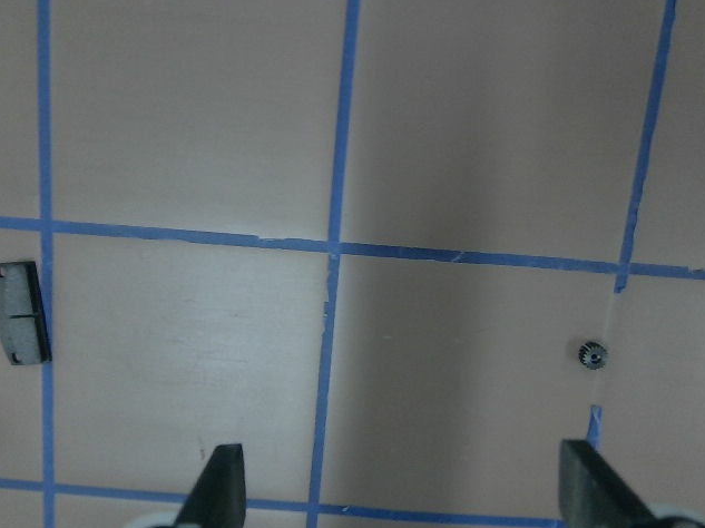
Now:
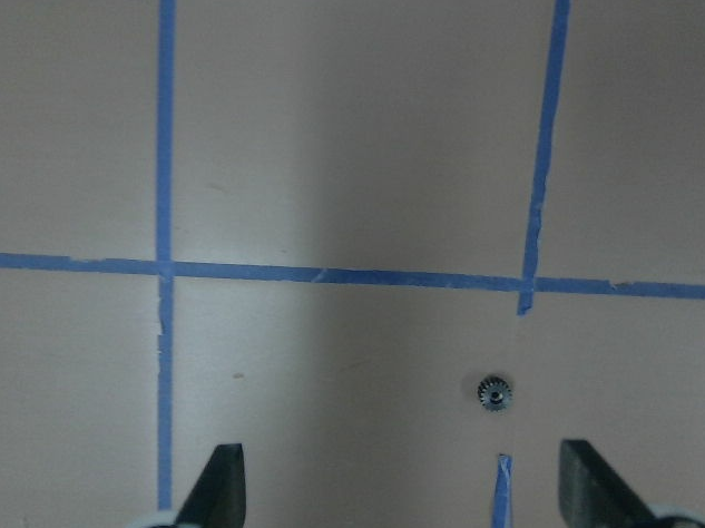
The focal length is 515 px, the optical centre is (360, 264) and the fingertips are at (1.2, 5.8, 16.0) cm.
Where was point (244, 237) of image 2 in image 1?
[400, 225]
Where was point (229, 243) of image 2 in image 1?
[388, 229]
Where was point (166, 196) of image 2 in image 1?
[340, 190]
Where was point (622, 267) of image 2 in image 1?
[699, 257]
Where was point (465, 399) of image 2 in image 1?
[569, 359]
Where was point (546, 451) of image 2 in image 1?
[630, 405]
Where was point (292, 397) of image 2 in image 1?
[430, 355]
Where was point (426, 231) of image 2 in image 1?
[545, 224]
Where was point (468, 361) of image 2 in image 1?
[572, 329]
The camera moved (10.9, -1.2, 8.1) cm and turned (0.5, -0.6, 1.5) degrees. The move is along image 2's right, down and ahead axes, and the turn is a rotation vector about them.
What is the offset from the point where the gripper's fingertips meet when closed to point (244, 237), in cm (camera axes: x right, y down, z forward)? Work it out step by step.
In image 1: (400, 225)
Lens distortion: small
Without the rotation = (400, 225) rotated by (-0.5, 0.6, -1.5) degrees = (404, 228)
Disparity in x = 404 − 244 = 160 px
Pixels from centre = 404 − 360 = 44 px
Depth = (focal length × move right − pixels from centre × move ahead) ÷ disparity = (515 × 10.9 − 44 × 8.1) ÷ 160 = (5613.5 − 356.4) ÷ 160 = 5257.1 ÷ 160 = 32.9 cm
Right of the camera = (x − centre x) × depth ÷ focal length = (244 − 360) × 32.9 ÷ 515 = -7.4 cm
Down from the camera = (y − centre y) × depth ÷ focal length = (237 − 264) × 32.9 ÷ 515 = -1.7 cm
From the fingertips = (right, down, depth) − fingertips = (-7.4, -1.7, 32.9) − (1.2, 5.8, 16.0) = (-8.6, -7.5, 16.9) cm
Between the fingers? no
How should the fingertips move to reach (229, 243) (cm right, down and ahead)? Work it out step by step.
In image 1: (388, 229)
Lens distortion: small
Without the rotation = (388, 229) rotated by (-0.5, 0.6, -1.5) degrees = (393, 233)
Disparity in x = 393 − 229 = 164 px
Pixels from centre = 393 − 360 = 33 px
Depth = (focal length × move right − pixels from centre × move ahead) ÷ disparity = (515 × 10.9 − 33 × 8.1) ÷ 164 = (5613.5 − 267.3) ÷ 164 = 5346.2 ÷ 164 = 32.6 cm
Right of the camera = (x − centre x) × depth ÷ focal length = (229 − 360) × 32.6 ÷ 515 = -8.3 cm
Down from the camera = (y − centre y) × depth ÷ focal length = (243 − 264) × 32.6 ÷ 515 = -1.3 cm
From the fingertips = (right, down, depth) − fingertips = (-8.3, -1.3, 32.6) − (1.2, 5.8, 16.0) = (-9.5, -7.1, 16.6) cm
Between the fingers? no
